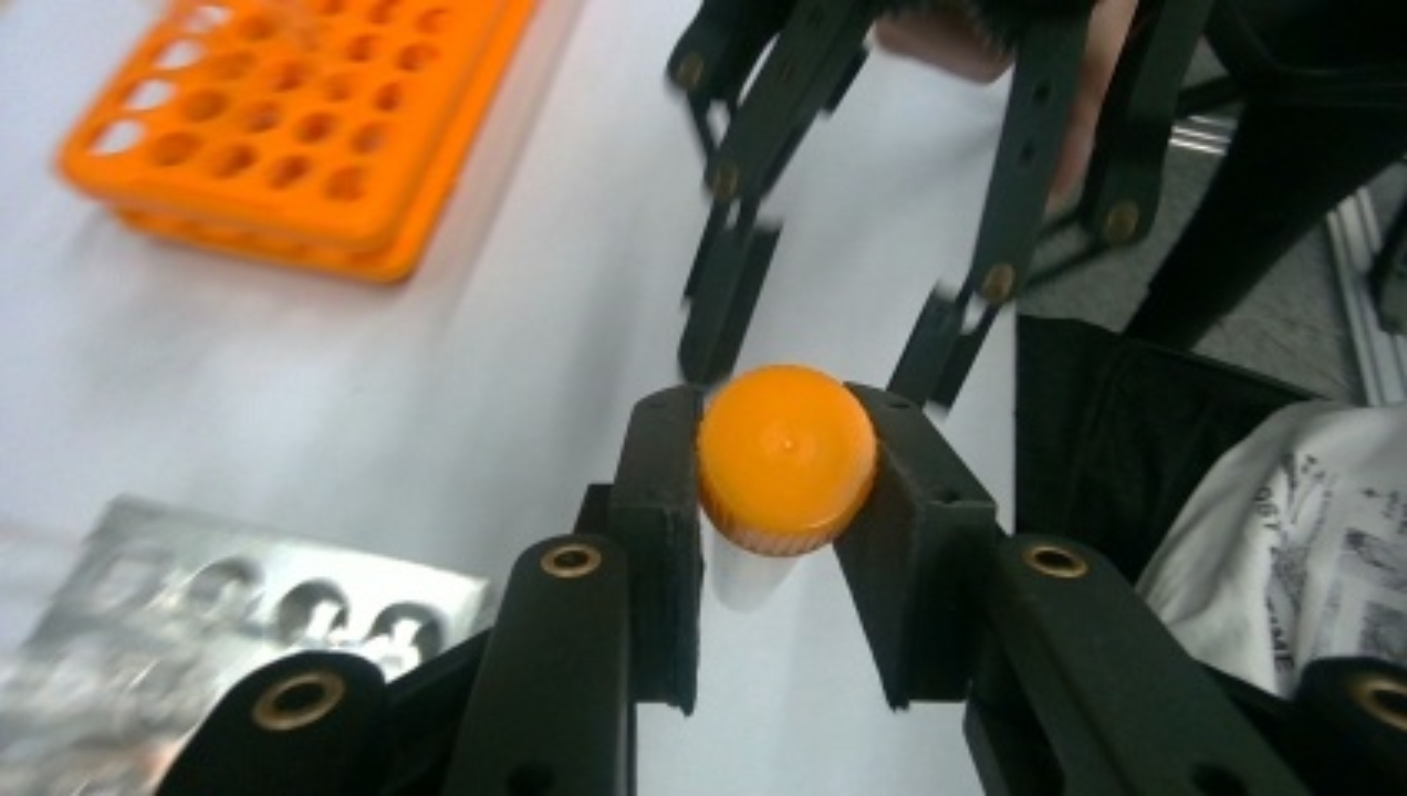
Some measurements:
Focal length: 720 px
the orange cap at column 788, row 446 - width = 22mm
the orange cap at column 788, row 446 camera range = 86mm
